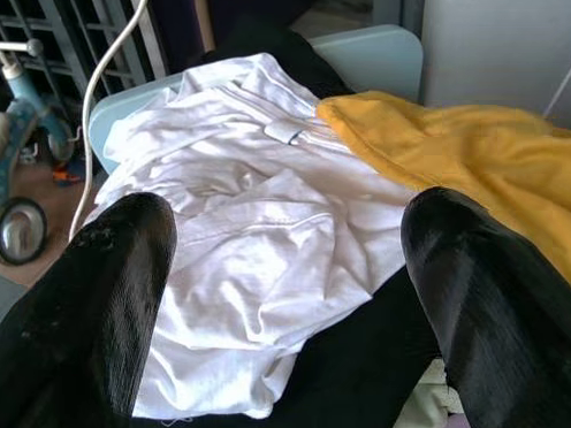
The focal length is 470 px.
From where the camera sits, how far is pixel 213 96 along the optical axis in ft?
1.46

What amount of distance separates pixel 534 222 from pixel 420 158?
6.9 cm

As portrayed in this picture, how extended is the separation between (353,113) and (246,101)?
139 millimetres

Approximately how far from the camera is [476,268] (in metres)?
0.07

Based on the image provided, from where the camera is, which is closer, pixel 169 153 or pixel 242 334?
pixel 242 334

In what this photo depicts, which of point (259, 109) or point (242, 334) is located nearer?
point (242, 334)

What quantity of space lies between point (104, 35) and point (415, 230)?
52.19 inches

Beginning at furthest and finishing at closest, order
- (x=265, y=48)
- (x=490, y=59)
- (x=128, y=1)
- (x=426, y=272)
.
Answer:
(x=128, y=1)
(x=490, y=59)
(x=265, y=48)
(x=426, y=272)

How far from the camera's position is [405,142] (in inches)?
11.52

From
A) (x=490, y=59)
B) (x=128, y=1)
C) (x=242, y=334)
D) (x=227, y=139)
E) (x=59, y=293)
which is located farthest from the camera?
(x=128, y=1)

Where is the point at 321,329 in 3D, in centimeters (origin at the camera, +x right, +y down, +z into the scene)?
(1.8, 5.8, 24.0)

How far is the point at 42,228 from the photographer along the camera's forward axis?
1.19 meters

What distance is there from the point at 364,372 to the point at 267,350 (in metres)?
0.05

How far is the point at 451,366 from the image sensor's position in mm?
85

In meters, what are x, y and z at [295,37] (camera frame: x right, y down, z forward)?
(0.011, -0.182, 0.476)

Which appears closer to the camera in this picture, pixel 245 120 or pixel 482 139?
pixel 482 139

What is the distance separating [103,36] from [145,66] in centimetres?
14.7

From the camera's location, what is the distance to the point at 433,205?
94 millimetres

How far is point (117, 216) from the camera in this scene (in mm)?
82

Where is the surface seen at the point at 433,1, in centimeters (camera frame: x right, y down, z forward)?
(26.6, -38.2, 83.6)

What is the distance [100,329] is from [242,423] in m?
0.21

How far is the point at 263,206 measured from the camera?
287 millimetres

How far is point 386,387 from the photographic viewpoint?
0.752 feet
